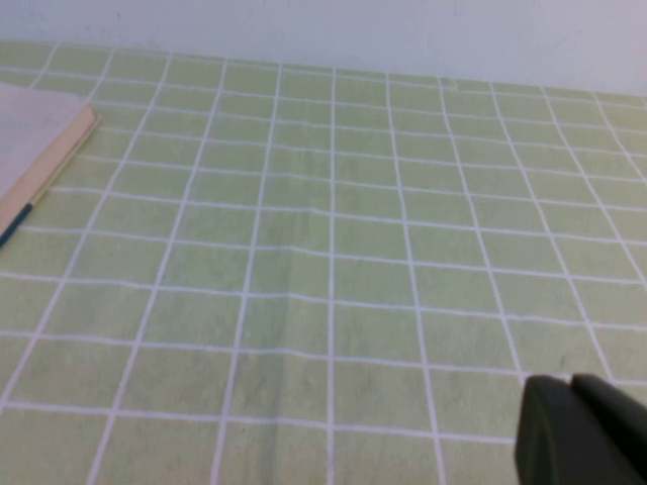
Of the two, the point at x=615, y=417 and the point at x=609, y=285, which one is farther back?
A) the point at x=609, y=285
B) the point at x=615, y=417
Answer: A) the point at x=609, y=285
Checking: how far is the point at x=383, y=298 from the point at x=602, y=290?
A) 27 cm
B) 13 cm
C) 116 cm
D) 56 cm
Answer: B) 13 cm
distance from camera to the point at x=336, y=273?
A) 35 cm
B) 53 cm
C) 23 cm
Answer: A) 35 cm
In this picture, how far from the camera is the point at x=383, y=298?
A) 24 cm
B) 34 cm
Answer: B) 34 cm
Less than 20 cm between the lens and the point at x=596, y=151?
A) Yes
B) No
Answer: B) No
The point at x=602, y=290 — depth?
A) 13 cm
B) 36 cm
C) 22 cm
D) 8 cm
Answer: B) 36 cm
Estimate depth: the point at x=166, y=301.
A) 55 cm
B) 19 cm
C) 32 cm
Answer: C) 32 cm
